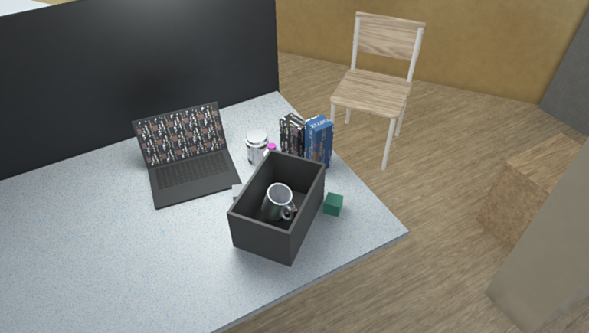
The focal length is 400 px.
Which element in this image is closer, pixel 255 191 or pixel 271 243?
pixel 271 243

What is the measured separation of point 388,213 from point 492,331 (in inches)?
41.13

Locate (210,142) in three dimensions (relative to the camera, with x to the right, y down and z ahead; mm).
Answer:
(-330, -96, 1551)

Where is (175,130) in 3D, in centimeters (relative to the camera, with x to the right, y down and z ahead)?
(-44.6, -13.5, 148.8)

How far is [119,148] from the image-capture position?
1.613m

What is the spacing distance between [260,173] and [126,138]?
0.695 m

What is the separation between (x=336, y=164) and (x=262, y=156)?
286 millimetres

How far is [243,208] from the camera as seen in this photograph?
124.5cm

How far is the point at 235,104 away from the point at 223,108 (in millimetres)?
60

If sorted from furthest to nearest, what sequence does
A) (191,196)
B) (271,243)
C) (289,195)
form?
(191,196) > (289,195) > (271,243)

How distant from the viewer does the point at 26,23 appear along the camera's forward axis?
4.011 ft

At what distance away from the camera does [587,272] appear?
1494mm

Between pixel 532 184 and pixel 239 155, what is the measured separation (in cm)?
142.3

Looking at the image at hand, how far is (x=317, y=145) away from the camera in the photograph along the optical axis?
4.585 ft

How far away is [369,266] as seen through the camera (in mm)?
2171

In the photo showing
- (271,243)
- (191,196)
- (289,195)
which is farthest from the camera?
(191,196)

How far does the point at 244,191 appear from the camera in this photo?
121.4 centimetres

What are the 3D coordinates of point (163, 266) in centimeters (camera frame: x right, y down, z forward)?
(-40.5, 30.8, 122.0)

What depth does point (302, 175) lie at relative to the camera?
1.359 m

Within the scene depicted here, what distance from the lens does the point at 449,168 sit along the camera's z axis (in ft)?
8.862

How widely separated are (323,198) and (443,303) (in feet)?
3.466

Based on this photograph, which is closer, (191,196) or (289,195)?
(289,195)

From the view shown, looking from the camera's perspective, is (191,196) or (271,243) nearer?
(271,243)
